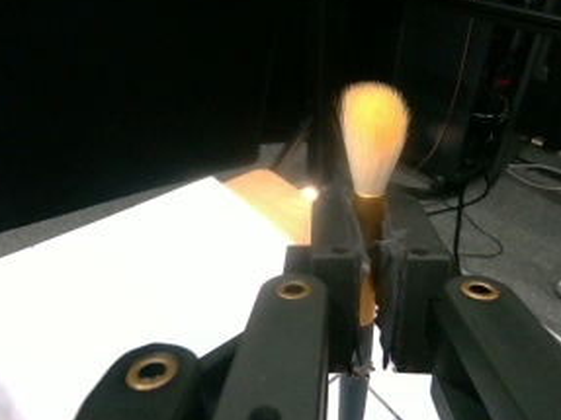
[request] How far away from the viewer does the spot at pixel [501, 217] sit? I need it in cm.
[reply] 153 cm
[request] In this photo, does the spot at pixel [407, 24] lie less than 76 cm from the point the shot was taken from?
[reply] No
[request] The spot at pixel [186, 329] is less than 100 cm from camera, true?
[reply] Yes
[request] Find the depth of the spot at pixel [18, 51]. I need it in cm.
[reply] 104 cm
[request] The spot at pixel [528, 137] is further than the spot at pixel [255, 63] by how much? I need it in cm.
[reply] 56 cm
